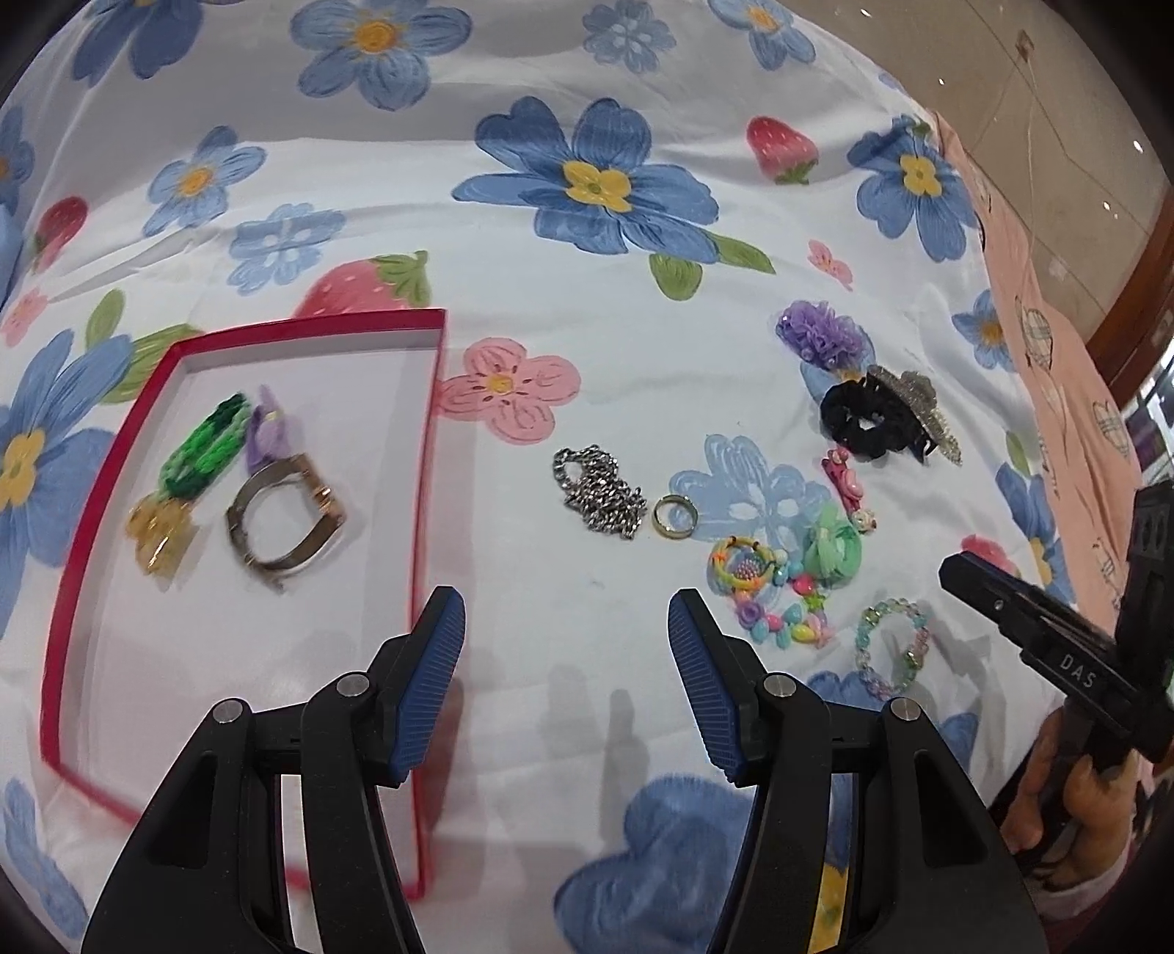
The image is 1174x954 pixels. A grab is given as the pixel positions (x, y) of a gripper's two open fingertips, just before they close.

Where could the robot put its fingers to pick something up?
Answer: [[290, 517], [363, 496]]

